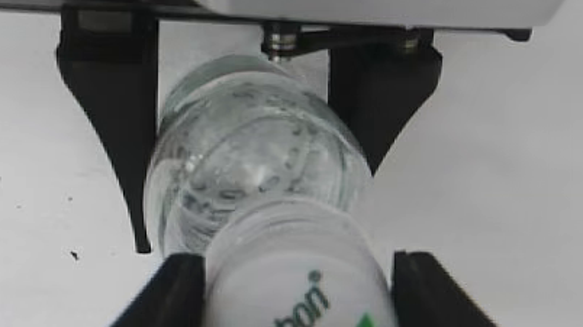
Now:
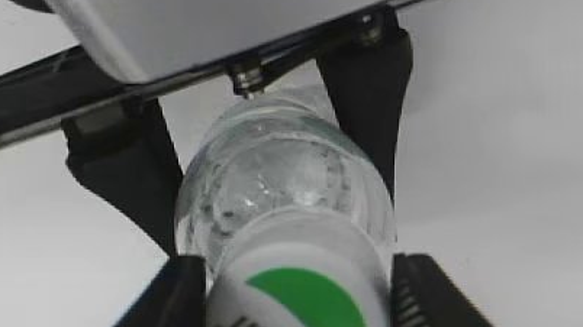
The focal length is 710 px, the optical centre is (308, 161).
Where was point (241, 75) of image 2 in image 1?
[276, 36]
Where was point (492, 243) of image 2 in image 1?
hidden
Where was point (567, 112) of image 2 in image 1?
[524, 177]
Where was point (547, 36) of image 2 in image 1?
[534, 102]
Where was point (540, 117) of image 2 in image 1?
[498, 173]
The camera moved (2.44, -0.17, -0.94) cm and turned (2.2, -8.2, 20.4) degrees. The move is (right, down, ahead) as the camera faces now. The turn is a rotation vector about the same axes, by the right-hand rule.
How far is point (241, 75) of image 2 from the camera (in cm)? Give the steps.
Same point in image 1: (276, 36)
Lens distortion: small
Corrected for the turn = (276, 36) rotated by (-2.2, 8.2, -20.4) degrees = (339, 64)
Parallax in x = 339 − 241 = 98 px
Pixels from centre = 339 − 308 = 31 px
Depth = (focal length × move right − pixels from centre × move ahead) / parallax = (710 × 2.44 − 31 × (-0.94)) / 98 = (1732.4 − (-29.14)) / 98 = 1761.54 / 98 = 18.0 cm
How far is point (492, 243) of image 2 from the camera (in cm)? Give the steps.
Same point in image 1: hidden, so can't triangulate
Depth by eye ≈ 30.2 cm
